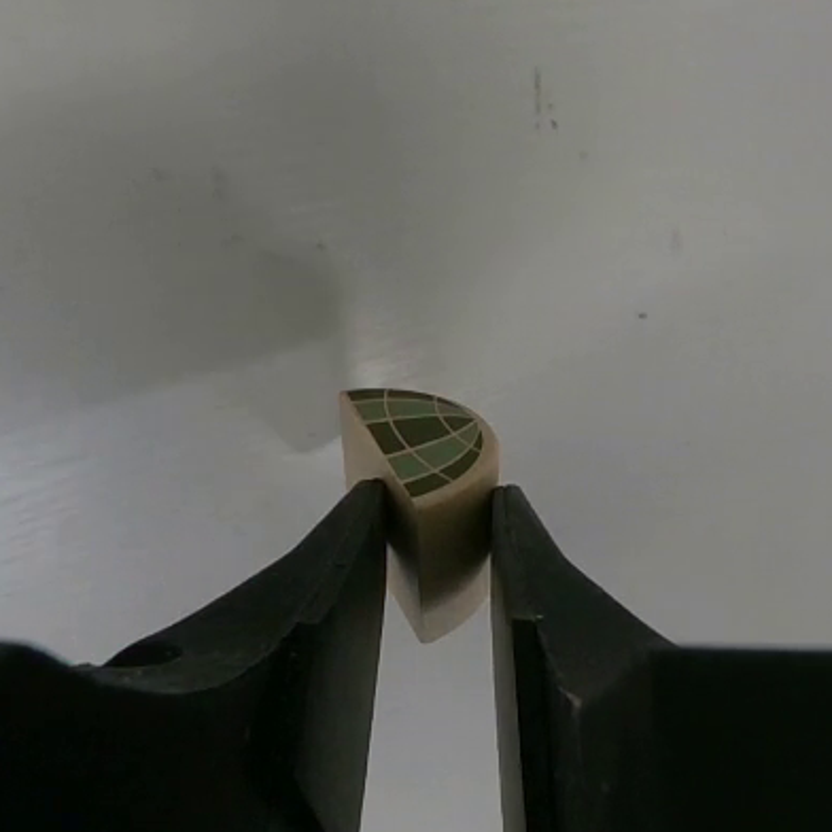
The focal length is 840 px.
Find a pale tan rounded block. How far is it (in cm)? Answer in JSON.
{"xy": [417, 442], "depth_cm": 14.6}
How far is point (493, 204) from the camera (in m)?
0.185
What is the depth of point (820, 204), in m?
0.234
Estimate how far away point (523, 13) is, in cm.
17.1
